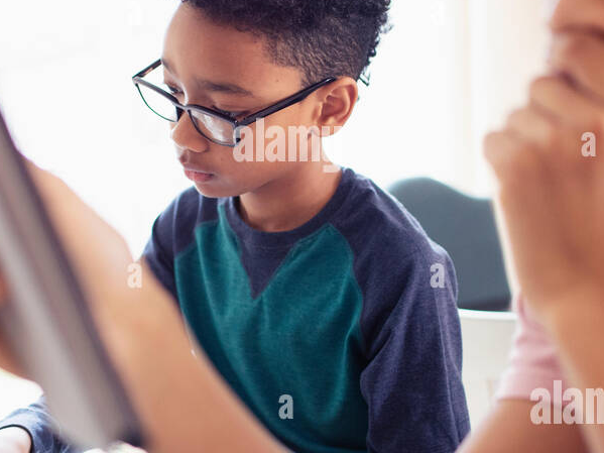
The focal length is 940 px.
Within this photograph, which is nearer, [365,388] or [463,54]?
[365,388]

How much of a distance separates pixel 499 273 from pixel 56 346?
1.70 m

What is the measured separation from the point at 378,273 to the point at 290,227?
0.17 meters

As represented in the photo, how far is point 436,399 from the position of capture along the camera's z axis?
103cm

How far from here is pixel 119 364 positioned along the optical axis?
1.82 ft

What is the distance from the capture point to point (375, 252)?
1.12 m

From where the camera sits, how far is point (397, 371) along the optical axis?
40.7 inches

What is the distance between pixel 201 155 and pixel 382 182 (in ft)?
8.34

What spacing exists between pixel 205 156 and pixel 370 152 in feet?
8.50

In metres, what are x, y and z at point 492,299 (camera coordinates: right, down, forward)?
(0.43, 0.16, 2.12)

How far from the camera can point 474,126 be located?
3982 mm

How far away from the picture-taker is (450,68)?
3934mm

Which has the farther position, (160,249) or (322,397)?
(160,249)

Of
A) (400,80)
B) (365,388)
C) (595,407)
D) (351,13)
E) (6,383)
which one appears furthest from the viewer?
(400,80)

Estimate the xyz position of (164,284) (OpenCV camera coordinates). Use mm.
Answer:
(-198, 82, 1355)

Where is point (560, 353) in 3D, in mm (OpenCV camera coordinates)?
(138, 68, 507)

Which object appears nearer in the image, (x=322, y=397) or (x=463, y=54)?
(x=322, y=397)

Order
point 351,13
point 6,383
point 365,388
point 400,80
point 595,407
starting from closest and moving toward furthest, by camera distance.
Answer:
point 595,407 → point 365,388 → point 351,13 → point 6,383 → point 400,80

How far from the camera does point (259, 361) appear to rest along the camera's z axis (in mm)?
1205

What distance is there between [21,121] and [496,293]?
5.03ft

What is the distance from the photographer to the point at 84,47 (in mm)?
2940

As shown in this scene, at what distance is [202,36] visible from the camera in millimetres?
1202

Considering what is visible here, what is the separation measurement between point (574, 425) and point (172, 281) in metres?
0.76
